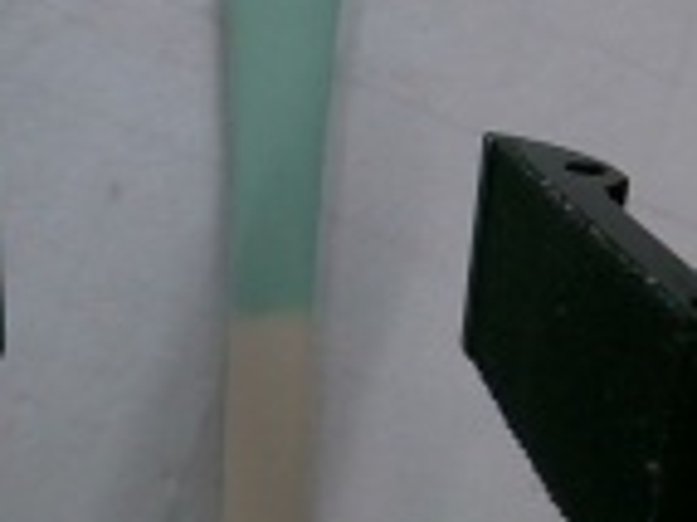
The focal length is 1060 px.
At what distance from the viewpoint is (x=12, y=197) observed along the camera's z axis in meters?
0.14

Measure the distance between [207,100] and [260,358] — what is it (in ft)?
0.12

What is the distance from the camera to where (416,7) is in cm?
16.0

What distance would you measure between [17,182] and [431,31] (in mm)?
65

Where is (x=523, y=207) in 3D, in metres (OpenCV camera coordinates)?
(0.015, -0.005, 0.096)

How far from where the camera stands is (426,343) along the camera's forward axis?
15.5 cm

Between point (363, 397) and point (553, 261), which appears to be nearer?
point (553, 261)

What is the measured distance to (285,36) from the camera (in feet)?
0.49

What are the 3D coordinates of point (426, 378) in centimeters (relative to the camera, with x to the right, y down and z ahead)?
(1.0, 1.6, 15.4)

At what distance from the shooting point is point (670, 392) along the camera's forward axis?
7.4cm

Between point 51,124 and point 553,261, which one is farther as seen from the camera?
point 51,124

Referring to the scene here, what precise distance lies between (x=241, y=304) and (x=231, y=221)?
1.2cm

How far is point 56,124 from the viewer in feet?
0.47

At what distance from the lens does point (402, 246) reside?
15.5cm

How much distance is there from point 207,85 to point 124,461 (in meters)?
0.05

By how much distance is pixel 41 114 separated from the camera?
14.2 cm

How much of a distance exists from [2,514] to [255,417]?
0.04 metres

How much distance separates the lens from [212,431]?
0.474ft

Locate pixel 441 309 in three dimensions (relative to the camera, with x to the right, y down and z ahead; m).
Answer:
(0.012, 0.007, 0.156)

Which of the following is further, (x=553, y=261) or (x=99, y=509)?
(x=99, y=509)
